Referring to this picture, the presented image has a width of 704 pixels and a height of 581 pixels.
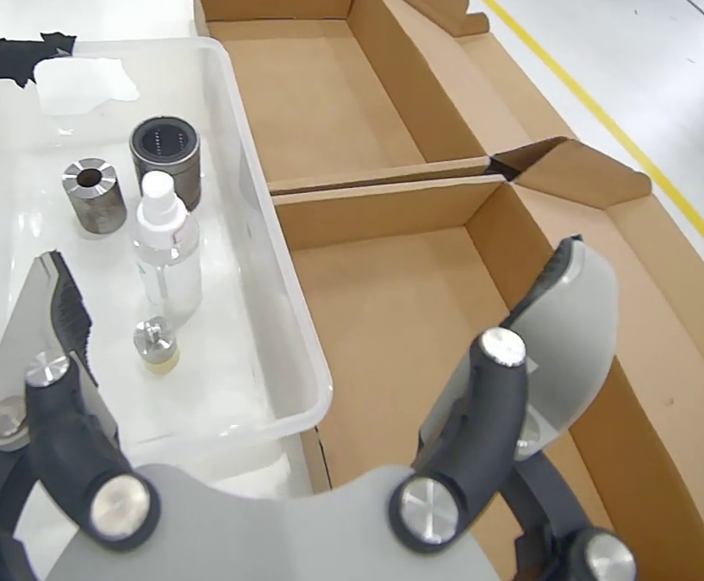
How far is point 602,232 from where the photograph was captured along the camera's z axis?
0.444 metres

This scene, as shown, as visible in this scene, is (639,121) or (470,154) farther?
(639,121)

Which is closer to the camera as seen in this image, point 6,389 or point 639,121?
point 6,389

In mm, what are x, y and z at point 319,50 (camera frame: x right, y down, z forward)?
(-40, -295, 472)

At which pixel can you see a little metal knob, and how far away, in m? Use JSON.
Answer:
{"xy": [155, 342], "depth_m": 0.245}

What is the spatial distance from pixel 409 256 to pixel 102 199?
0.849 ft

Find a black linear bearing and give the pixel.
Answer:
(165, 151)

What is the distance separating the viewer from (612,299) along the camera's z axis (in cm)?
9.4

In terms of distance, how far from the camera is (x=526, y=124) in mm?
551

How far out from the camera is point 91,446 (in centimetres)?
6.9

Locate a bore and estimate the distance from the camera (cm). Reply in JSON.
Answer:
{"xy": [89, 178], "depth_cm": 28.0}

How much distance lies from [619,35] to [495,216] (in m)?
2.767

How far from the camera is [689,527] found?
28.3 cm

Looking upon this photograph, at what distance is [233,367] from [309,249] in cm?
11.7

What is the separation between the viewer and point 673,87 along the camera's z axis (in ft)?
7.165

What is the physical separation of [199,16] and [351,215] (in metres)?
0.287

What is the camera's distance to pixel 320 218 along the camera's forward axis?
32.2 centimetres

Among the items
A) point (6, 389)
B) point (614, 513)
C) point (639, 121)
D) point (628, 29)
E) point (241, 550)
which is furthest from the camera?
point (628, 29)

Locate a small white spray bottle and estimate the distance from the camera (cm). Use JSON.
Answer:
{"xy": [165, 245], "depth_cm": 21.3}

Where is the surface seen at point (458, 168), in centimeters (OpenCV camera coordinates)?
(9.0, -10.2, 35.1)

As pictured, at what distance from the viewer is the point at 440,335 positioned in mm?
358
